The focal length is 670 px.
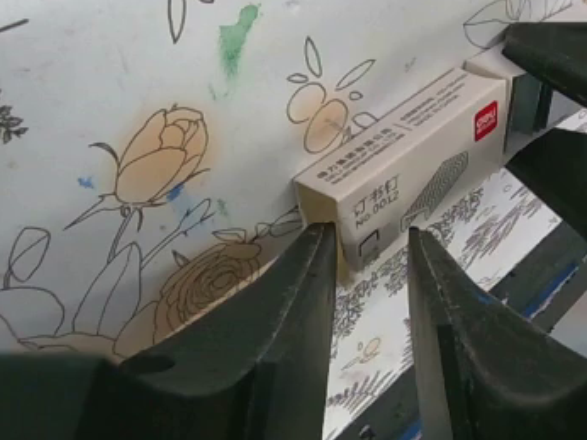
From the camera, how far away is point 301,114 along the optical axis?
0.132 m

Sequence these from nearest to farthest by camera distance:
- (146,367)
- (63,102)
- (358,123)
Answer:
1. (146,367)
2. (63,102)
3. (358,123)

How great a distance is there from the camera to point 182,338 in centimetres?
8.7

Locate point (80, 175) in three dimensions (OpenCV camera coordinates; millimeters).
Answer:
(-32, -7, 106)

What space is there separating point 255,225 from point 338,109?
0.098 ft

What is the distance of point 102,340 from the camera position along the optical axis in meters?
0.131

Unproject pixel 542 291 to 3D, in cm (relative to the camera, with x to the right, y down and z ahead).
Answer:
(13.1, 3.8, 34.1)

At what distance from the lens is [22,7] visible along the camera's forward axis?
8.6 centimetres

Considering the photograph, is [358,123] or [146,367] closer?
[146,367]

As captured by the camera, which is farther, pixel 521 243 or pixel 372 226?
pixel 521 243

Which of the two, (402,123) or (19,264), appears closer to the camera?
(19,264)

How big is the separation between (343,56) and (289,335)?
6.5cm

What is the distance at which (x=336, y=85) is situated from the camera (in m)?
0.135

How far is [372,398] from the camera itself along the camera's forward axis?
246 mm

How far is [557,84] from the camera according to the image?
14.9 cm

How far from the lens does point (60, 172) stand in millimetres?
103

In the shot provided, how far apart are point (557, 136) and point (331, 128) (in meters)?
0.077

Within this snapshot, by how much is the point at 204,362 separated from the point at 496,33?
0.126 metres

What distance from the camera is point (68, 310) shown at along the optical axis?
0.395 ft

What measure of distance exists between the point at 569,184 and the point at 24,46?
13.3cm

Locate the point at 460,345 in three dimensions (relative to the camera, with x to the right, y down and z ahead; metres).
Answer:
(0.021, 0.015, 0.081)

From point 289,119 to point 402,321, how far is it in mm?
116

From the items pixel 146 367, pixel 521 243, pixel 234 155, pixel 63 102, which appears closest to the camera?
pixel 146 367
